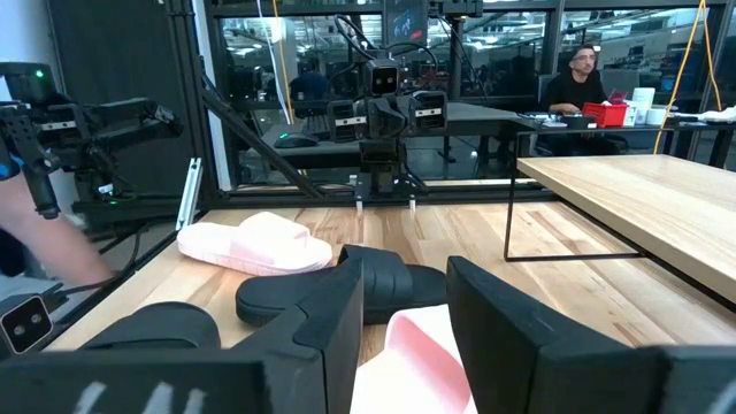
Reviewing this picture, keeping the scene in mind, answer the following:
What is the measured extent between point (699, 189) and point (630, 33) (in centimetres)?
409.1

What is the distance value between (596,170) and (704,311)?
0.196 metres

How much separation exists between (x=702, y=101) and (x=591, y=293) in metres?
3.890

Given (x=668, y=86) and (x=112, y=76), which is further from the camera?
(x=668, y=86)

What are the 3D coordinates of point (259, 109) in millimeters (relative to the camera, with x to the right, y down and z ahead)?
(-1095, -925, 3479)

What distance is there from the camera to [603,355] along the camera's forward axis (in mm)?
45

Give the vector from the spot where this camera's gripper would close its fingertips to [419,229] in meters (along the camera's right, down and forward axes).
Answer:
(0.064, 0.017, 0.541)

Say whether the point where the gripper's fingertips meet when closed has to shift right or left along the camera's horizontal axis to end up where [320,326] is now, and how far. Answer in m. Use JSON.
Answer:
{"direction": "left", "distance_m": 0.020}

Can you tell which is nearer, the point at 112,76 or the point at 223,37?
the point at 112,76

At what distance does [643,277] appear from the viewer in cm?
48.1

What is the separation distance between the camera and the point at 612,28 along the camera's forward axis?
3.457 m

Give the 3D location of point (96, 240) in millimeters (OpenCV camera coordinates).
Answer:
(-474, 54, 623)

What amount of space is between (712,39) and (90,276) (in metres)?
4.802

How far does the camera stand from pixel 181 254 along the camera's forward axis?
0.570 metres

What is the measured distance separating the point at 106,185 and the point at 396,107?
2.144ft

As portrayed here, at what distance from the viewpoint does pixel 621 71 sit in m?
3.439

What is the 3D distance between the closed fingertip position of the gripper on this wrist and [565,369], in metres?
0.060

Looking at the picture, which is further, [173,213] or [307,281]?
[173,213]

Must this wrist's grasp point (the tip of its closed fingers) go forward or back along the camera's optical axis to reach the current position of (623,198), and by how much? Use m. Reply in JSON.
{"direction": "forward", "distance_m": 0.209}

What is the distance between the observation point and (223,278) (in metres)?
0.495

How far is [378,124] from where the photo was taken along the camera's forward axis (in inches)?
22.26

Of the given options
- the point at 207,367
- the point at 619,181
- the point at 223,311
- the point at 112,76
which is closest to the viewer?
the point at 207,367

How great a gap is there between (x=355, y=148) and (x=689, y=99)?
397.7cm

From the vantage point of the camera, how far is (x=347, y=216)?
71.2cm

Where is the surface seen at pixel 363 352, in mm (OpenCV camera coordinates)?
(-12, 139, 359)

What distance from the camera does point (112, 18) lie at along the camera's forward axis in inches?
86.70

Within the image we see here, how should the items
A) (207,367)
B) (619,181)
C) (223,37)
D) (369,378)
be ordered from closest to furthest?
(207,367), (369,378), (619,181), (223,37)
